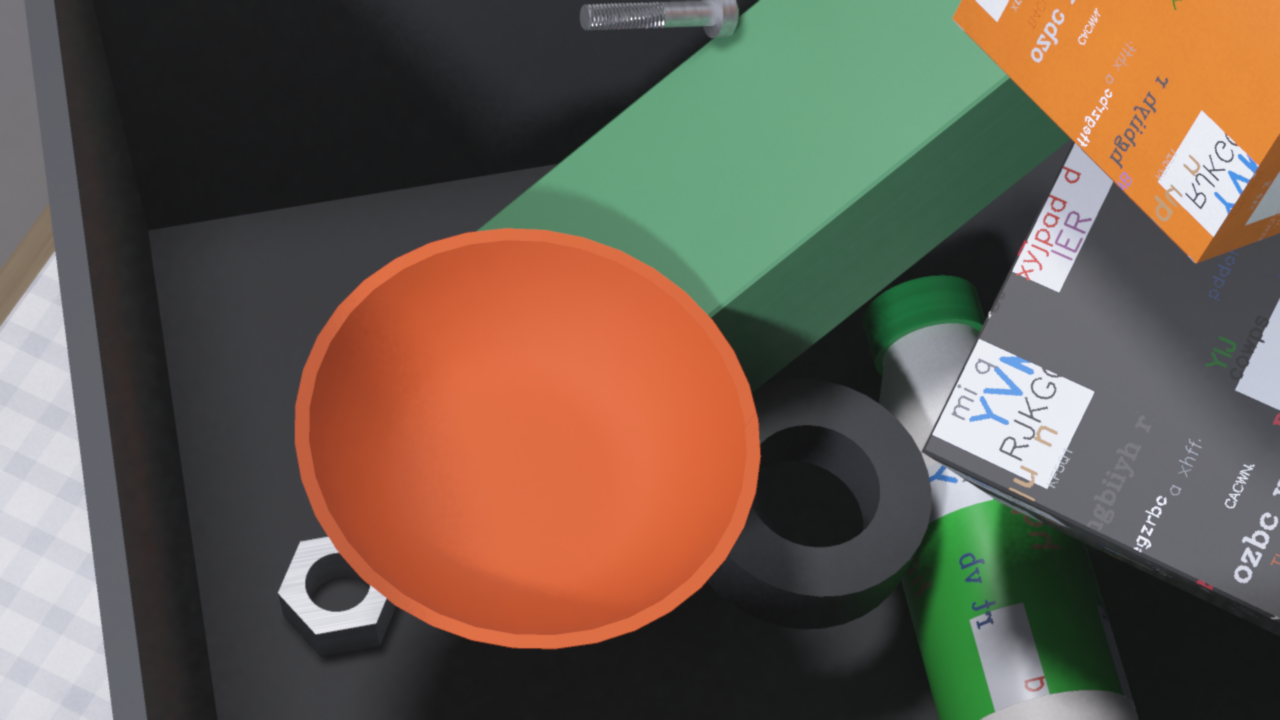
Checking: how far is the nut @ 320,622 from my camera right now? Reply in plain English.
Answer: It's 75.4 centimetres away.
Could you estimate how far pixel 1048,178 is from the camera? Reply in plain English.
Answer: It's about 83.7 centimetres away.
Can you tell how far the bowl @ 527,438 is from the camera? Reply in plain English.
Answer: Close to 68.6 centimetres.
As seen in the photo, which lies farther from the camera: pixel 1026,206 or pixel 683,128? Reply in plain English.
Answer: Pixel 1026,206 is further away.
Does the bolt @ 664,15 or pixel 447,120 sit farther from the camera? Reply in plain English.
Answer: Pixel 447,120 is farther.
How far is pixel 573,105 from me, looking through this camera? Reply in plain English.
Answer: Around 81.6 centimetres.
